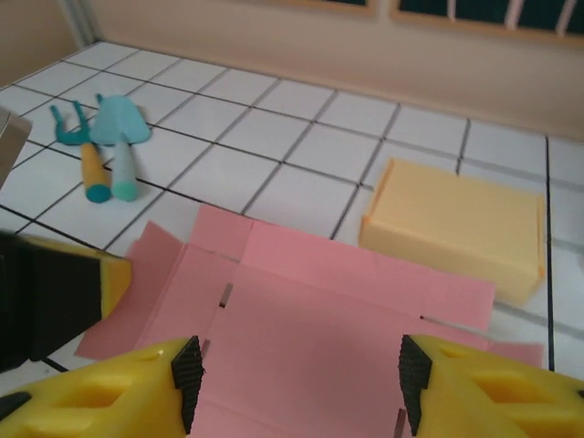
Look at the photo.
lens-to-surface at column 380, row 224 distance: 12.7 in
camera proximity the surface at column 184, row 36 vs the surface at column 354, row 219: The surface at column 354, row 219
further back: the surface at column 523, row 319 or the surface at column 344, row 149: The surface at column 344, row 149
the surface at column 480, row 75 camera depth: 19.6 in
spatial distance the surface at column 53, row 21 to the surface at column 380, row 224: 30.2 in
